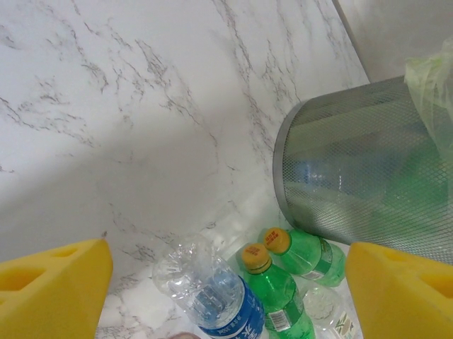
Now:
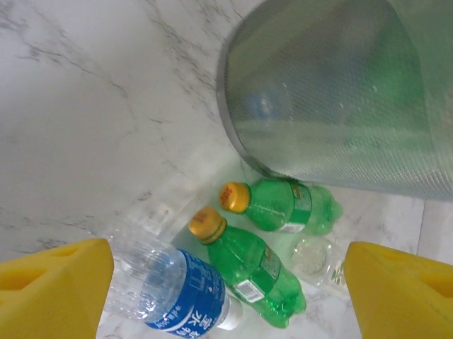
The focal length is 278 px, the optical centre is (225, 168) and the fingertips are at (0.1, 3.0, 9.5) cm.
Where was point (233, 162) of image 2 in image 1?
[273, 211]
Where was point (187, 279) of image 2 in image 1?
[246, 296]
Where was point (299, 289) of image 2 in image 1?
[311, 328]
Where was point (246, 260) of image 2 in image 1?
[282, 293]
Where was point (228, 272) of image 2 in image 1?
[267, 301]
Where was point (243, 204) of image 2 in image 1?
[284, 248]
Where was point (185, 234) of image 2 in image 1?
[232, 263]
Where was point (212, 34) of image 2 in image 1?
[279, 110]
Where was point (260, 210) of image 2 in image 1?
[294, 256]
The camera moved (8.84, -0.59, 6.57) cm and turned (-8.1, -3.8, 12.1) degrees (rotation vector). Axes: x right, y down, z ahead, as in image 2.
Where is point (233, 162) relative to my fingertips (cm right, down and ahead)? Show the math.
Same point in image 1: (273, 211)
Lens distortion: small
With the camera's turn undone = (273, 211) rotated by (8.1, 3.8, -12.1) degrees = (295, 159)
Parallax in x = 295 - 233 = 62 px
Pixels from centre = 295 - 225 = 70 px
Depth = (focal length * move right - pixels from centre * move ahead) / parallax = (278 * 8.84 - 70 * 6.57) / 62 = (2457.52 - 459.9) / 62 = 1997.62 / 62 = 32.2 cm
Right of the camera = (x - centre x) * depth / focal length = (233 - 225) * 32.2 / 278 = 0.9 cm
Down from the camera = (y - centre y) * depth / focal length = (162 - 168) * 32.2 / 278 = -0.7 cm
Offset = (right, down, depth) - fingertips = (0.9, -0.7, 32.2) - (0.1, 3.0, 9.5) = (0.8, -3.7, 22.7) cm
Would the fingertips close on that exact spot? no
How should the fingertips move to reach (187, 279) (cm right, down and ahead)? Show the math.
Same point in image 1: (246, 296)
Lens distortion: small
With the camera's turn undone = (246, 296) rotated by (8.1, 3.8, -12.1) degrees = (284, 244)
Parallax in x = 284 - 187 = 97 px
Pixels from centre = 284 - 225 = 59 px
Depth = (focal length * move right - pixels from centre * move ahead) / parallax = (278 * 8.84 - 59 * 6.57) / 97 = (2457.52 - 387.63) / 97 = 2069.89 / 97 = 21.3 cm
Right of the camera = (x - centre x) * depth / focal length = (187 - 225) * 21.3 / 278 = -2.9 cm
Down from the camera = (y - centre y) * depth / focal length = (279 - 168) * 21.3 / 278 = 8.5 cm
Offset = (right, down, depth) - fingertips = (-2.9, 8.5, 21.3) - (0.1, 3.0, 9.5) = (-3.0, 5.5, 11.8) cm
Would the fingertips close on that exact spot? no
